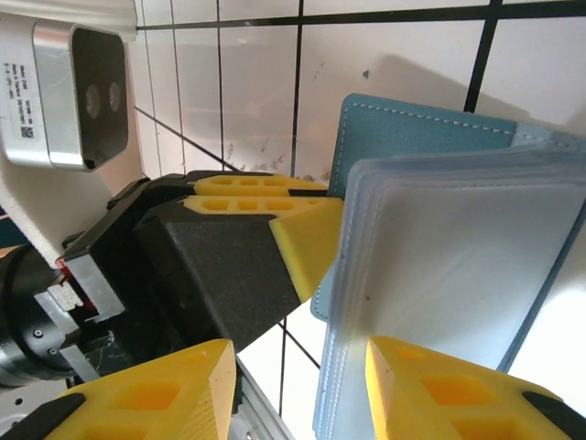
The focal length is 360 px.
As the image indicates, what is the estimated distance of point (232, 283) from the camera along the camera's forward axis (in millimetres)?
119

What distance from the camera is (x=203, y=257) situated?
115mm

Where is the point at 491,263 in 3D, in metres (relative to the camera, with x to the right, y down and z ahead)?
(0.052, 0.010, 0.093)

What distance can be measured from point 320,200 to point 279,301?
40mm

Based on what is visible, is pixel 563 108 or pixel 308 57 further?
pixel 308 57

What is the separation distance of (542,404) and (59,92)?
13.9cm

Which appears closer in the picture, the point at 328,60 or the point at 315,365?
the point at 328,60

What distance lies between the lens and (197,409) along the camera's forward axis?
0.063 meters

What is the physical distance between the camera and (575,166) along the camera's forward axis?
0.086 m

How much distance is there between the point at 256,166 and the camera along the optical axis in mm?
248

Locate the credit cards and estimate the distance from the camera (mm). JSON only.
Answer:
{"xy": [450, 274], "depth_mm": 93}

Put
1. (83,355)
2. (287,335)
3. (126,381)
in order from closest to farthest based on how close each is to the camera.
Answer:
(126,381) < (83,355) < (287,335)

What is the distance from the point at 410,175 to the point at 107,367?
106 mm

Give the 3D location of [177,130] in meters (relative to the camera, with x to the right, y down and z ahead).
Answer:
(-0.121, -0.098, 0.377)

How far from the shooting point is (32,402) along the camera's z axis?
0.328 meters

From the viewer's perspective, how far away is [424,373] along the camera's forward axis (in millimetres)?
70

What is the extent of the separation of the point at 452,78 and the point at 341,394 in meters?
0.108

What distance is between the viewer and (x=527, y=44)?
101mm
